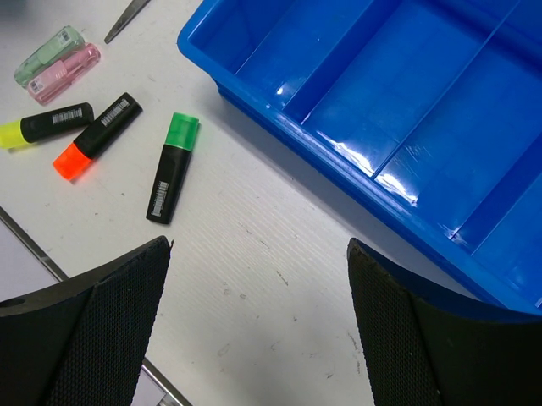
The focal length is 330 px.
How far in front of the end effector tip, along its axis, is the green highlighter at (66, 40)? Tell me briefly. About 26.8 centimeters.
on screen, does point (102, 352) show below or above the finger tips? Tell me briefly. In the picture, point (102, 352) is below the finger tips.
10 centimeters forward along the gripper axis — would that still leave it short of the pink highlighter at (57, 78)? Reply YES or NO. YES
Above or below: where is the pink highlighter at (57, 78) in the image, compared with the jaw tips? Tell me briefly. In the image, the pink highlighter at (57, 78) is above the jaw tips.
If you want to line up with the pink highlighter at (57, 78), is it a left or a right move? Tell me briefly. Hmm, left.
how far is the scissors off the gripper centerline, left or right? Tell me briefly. 14.5 centimeters left to line up with the scissors.
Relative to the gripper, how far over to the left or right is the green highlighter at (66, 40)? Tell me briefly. 20.8 centimeters left, roughly.
